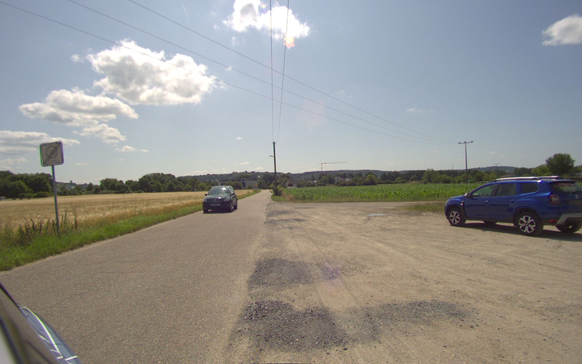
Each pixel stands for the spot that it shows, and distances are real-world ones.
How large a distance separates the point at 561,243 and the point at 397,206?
13.1m

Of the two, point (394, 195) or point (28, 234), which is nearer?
point (28, 234)

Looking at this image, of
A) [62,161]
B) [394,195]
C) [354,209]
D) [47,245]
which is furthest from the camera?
[394,195]

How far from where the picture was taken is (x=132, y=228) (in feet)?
35.6

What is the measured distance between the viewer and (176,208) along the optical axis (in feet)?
66.3

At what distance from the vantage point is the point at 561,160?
72.9 metres

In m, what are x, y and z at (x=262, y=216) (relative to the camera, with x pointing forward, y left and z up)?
(16.74, 1.34, -1.89)

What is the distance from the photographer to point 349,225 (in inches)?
471

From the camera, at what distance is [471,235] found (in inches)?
334

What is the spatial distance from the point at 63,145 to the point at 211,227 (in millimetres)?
5334

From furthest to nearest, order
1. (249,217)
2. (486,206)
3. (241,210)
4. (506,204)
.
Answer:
1. (241,210)
2. (249,217)
3. (486,206)
4. (506,204)

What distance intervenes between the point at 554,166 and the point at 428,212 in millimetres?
84351

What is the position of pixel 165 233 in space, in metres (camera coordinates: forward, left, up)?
(10.39, 4.15, -1.74)

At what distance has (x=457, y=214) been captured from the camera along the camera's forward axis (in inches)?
444

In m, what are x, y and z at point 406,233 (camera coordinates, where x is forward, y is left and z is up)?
(9.33, -3.70, -1.57)

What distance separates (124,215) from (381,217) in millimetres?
11869

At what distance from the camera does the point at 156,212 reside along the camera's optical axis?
16977mm

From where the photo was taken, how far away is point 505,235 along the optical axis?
8.47m

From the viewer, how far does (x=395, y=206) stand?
2018 centimetres

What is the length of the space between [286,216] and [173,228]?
19.3ft

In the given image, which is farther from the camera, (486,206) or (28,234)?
(486,206)

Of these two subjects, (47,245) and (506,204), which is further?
(506,204)

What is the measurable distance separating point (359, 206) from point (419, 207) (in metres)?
4.24
